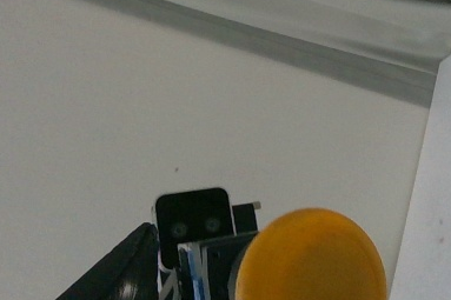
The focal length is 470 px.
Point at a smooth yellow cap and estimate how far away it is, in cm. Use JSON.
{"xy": [311, 278], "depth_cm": 9.2}
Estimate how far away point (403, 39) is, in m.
0.824
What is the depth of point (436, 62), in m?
0.896
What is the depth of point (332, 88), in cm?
89.3
